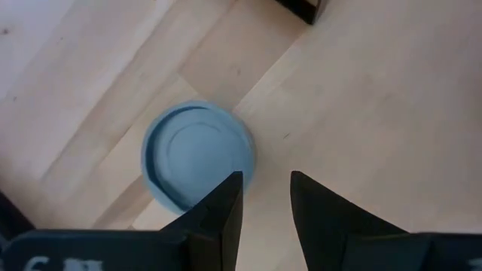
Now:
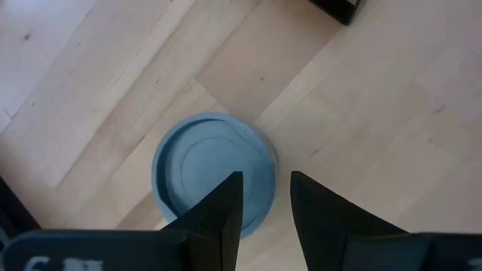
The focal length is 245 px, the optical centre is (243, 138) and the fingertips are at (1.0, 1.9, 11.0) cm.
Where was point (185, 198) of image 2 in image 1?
[174, 182]
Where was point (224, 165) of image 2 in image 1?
[207, 149]
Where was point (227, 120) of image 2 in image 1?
[209, 107]
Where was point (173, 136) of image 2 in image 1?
[160, 124]
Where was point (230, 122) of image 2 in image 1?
[212, 109]
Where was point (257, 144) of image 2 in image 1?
[236, 130]
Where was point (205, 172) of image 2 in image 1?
[190, 154]
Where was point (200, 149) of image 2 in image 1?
[185, 134]
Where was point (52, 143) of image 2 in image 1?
[35, 137]
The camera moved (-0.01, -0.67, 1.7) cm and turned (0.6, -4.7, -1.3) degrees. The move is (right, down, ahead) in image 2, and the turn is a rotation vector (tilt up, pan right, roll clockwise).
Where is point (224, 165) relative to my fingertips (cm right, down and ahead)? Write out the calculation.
Same point in image 1: (207, 149)
Lens distortion: small
Without the rotation = (207, 149) rotated by (-0.6, 4.7, 1.3) degrees = (227, 151)
Parallax in y = 151 - 165 = -14 px
Pixels from centre = 151 - 138 = 13 px
Depth = (focal length * move down - pixels from centre * move ahead) / parallax = (245 * (-0.67) - 13 * 1.7) / (-14) = (-164.15 - 22.1) / (-14) = -186.25 / (-14) = 13.3 cm
Right of the camera = (x - centre x) * depth / focal length = (224 - 243) * 13.3 / 245 = -1.0 cm
Down from the camera = (y - centre y) * depth / focal length = (165 - 138) * 13.3 / 245 = 1.5 cm
From the fingertips = (right, down, depth) - fingertips = (-1.0, 1.5, 13.3) - (1.0, 1.9, 11.0) = (-2.0, -0.4, 2.3) cm
Would the fingertips close on that exact spot? no
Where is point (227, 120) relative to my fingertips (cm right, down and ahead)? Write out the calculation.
Same point in image 1: (209, 107)
Lens distortion: small, but the parallax is too slight for a reliable depth
Estimated depth ~ 12.7 cm
Right of the camera = (x - centre x) * depth / focal length = (227 - 243) * 12.7 / 245 = -0.8 cm
Down from the camera = (y - centre y) * depth / focal length = (120 - 138) * 12.7 / 245 = -0.9 cm
From the fingertips = (right, down, depth) - fingertips = (-0.8, -0.9, 12.7) - (1.0, 1.9, 11.0) = (-1.8, -2.8, 1.7) cm
Would the fingertips close on that exact spot? no
